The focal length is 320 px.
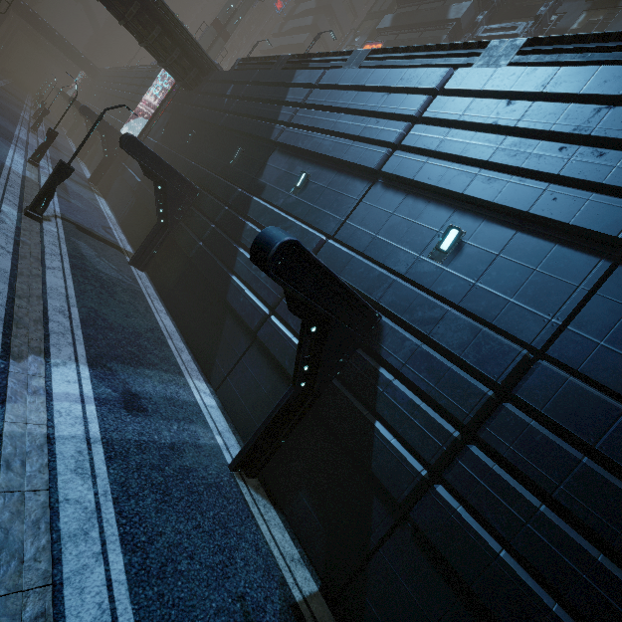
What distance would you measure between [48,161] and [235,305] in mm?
23367

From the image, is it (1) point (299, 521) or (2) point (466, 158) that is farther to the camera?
(2) point (466, 158)

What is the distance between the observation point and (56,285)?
928 centimetres

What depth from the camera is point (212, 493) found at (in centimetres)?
640

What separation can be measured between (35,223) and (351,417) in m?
13.6

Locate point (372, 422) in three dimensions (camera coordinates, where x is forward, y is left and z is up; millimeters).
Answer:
(6632, -1281, -2326)

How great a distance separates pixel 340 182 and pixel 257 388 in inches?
273

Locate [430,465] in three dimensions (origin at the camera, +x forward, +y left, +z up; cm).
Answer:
(576, -216, -280)

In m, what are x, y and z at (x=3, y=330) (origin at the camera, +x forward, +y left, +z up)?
(6.48, 6.27, -0.41)

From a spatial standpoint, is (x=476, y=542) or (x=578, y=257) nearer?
(x=476, y=542)

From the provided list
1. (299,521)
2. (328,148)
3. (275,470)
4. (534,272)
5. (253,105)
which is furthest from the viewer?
(253,105)

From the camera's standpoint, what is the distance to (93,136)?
3488 cm

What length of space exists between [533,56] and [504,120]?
8.28 ft

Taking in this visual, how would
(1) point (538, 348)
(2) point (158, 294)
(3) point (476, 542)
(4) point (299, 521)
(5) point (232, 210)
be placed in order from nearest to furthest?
1. (3) point (476, 542)
2. (1) point (538, 348)
3. (4) point (299, 521)
4. (5) point (232, 210)
5. (2) point (158, 294)

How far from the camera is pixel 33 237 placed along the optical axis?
35.8 ft

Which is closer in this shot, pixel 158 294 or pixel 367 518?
pixel 367 518

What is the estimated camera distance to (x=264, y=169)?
1327cm

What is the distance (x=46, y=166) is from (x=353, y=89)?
21766 millimetres

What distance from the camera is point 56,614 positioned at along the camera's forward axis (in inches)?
136

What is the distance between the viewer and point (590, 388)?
4966mm

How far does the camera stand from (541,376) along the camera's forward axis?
5328 mm

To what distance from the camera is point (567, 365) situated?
539cm

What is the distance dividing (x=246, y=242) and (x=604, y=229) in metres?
9.71
